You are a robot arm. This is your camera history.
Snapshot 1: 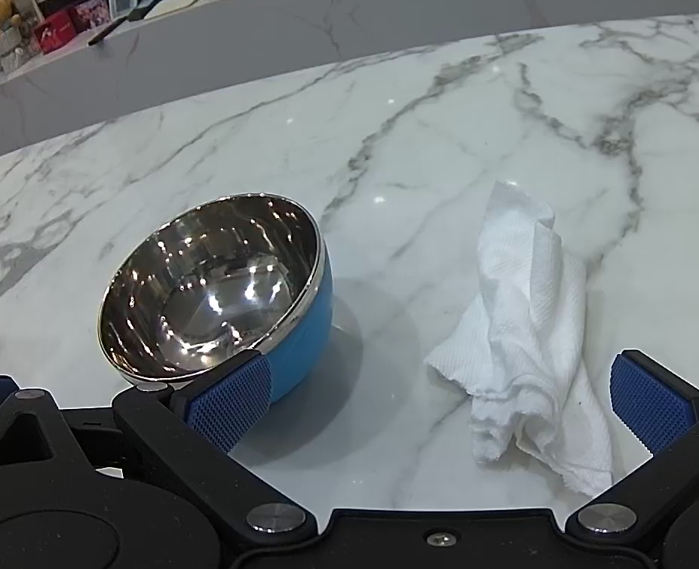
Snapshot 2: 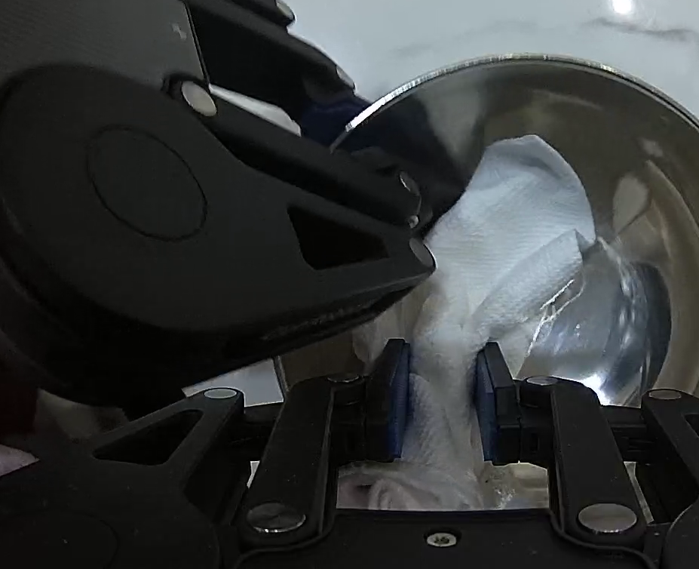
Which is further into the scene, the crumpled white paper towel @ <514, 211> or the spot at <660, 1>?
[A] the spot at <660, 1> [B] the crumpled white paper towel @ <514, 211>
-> [A]
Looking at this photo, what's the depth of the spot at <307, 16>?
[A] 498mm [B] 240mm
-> [B]
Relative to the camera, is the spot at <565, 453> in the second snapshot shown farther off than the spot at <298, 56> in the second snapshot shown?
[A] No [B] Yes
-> [A]
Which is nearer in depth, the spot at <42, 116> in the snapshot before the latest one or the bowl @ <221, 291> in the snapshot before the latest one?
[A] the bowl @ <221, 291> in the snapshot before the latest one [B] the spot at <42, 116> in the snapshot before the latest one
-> [A]
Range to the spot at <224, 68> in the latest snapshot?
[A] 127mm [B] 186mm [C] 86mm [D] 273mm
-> [A]
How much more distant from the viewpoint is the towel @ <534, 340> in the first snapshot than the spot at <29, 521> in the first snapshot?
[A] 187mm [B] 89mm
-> [A]
